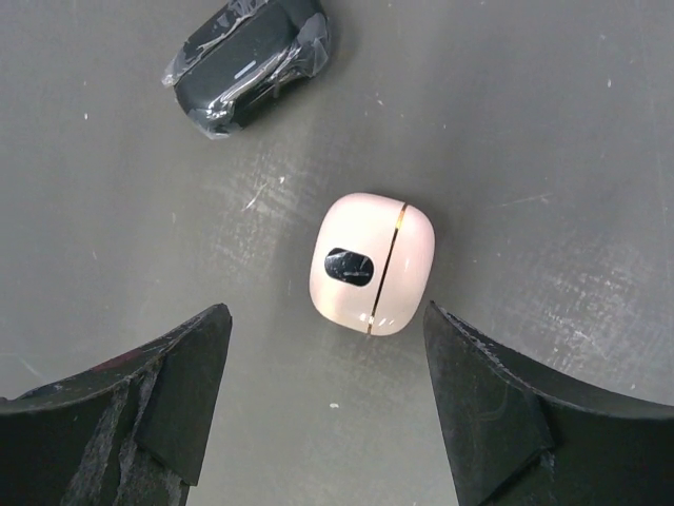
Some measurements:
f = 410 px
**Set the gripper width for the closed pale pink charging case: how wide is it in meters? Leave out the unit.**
0.043

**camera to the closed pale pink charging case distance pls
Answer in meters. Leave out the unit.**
0.151

